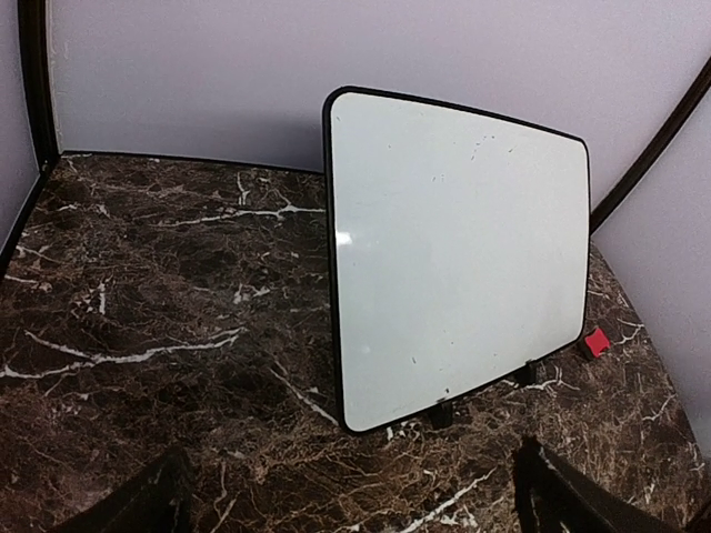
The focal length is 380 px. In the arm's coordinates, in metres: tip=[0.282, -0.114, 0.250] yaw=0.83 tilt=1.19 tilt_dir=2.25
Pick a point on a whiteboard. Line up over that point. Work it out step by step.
Whiteboard: at (460, 204)
Spot straight below the gripper: (254, 521)
Gap right in the image ≈ 0.136 m
Gap up in the image ≈ 0.253 m
Image right, in the arm's axes = (cos(yaw), sin(yaw)) = (cos(0.83), sin(0.83)) = (0.675, 0.738)
Image up, in the arm's axes = (-sin(yaw), cos(yaw)) = (-0.738, 0.675)
Move = gap right · image right + gap up · image up = 0.136 · (0.675, 0.738) + 0.253 · (-0.738, 0.675) = (-0.095, 0.271) m
New position = tip + move = (0.282, -0.114) + (-0.095, 0.271) = (0.187, 0.157) m
Distance to move = √((-0.095)² + 0.271²) = 0.287 m
Already lined up (within 0.02 m)? 0.287 ≥ 0.02, so no
